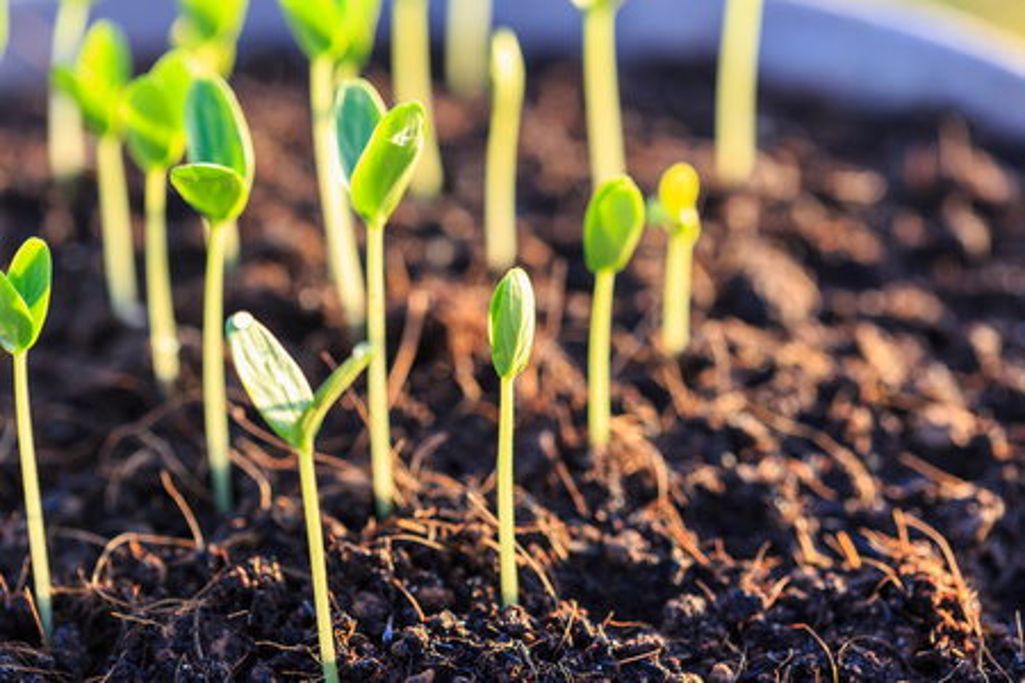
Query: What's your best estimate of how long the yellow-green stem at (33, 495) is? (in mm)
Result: 43mm
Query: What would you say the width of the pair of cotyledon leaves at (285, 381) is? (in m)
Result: 0.018m
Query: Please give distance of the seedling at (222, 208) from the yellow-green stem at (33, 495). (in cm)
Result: 5.1cm
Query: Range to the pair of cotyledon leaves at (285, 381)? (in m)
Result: 0.261m
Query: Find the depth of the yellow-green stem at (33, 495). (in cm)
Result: 28.3cm
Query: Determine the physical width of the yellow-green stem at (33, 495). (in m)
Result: 0.002m
